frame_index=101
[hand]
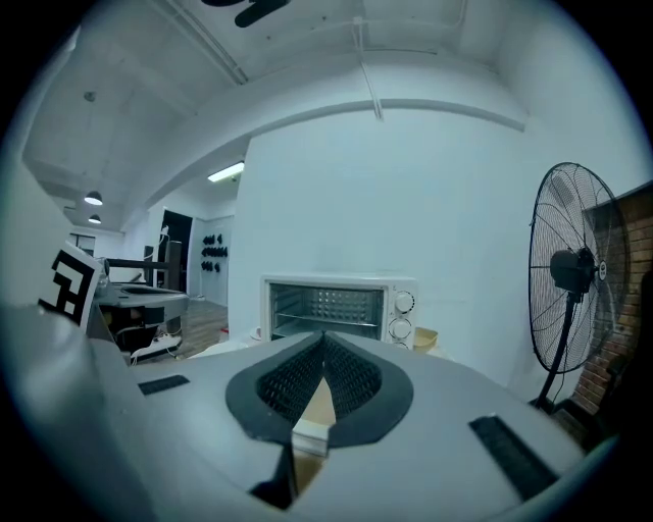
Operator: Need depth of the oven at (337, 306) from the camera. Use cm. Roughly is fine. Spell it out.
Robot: sixty-one centimetres
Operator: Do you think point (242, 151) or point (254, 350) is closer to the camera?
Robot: point (254, 350)
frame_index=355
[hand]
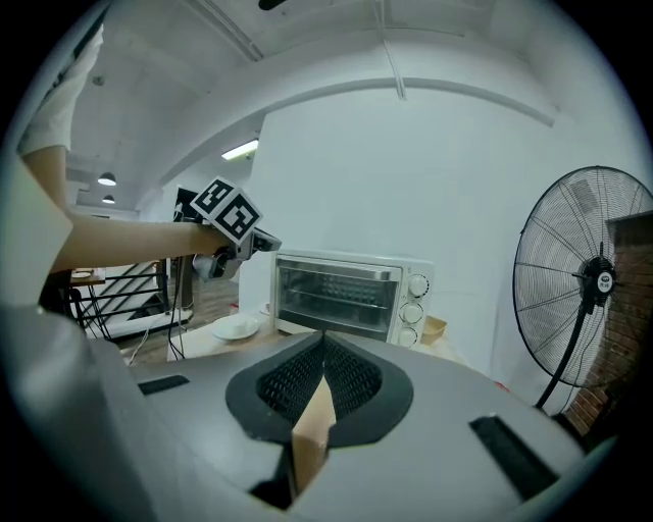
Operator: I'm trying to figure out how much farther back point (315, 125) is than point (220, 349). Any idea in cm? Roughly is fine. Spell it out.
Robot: forty-six centimetres
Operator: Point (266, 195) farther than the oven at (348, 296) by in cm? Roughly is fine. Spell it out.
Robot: fifty centimetres
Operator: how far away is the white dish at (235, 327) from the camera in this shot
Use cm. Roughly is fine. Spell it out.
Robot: forty-two centimetres
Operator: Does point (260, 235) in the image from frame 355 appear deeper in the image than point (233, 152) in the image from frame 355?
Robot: no
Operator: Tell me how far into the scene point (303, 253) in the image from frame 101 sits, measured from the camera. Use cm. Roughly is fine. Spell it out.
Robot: eighty centimetres
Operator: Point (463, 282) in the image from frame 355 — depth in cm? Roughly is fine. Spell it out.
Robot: fifty-five centimetres
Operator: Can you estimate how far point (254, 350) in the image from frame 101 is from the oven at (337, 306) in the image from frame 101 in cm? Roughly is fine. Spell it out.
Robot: fifty-six centimetres
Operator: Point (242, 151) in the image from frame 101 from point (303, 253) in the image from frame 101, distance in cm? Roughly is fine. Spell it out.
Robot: one hundred twenty-one centimetres
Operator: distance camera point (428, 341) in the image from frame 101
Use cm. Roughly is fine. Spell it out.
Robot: fifty centimetres
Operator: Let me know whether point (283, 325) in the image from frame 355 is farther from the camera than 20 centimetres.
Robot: yes
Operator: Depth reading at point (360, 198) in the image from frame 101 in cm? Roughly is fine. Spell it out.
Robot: seventy-four centimetres
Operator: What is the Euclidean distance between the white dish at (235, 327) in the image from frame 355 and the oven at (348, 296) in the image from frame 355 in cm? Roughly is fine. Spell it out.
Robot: thirty-seven centimetres
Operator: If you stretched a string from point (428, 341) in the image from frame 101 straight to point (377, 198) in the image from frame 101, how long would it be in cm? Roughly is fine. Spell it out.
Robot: sixty-eight centimetres
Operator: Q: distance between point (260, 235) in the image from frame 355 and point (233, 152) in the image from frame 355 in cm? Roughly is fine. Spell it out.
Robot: three hundred twenty-one centimetres
